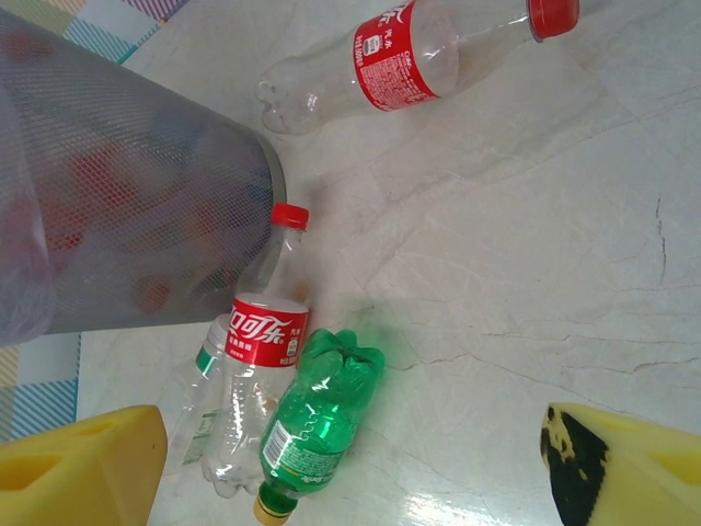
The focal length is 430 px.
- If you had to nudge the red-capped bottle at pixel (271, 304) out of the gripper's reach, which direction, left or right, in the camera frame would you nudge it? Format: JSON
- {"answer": "left"}
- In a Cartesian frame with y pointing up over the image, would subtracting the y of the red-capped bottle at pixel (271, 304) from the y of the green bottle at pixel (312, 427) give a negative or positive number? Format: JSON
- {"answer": "negative"}
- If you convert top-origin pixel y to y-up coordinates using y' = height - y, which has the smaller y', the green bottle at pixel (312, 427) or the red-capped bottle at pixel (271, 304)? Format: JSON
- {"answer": "the green bottle"}
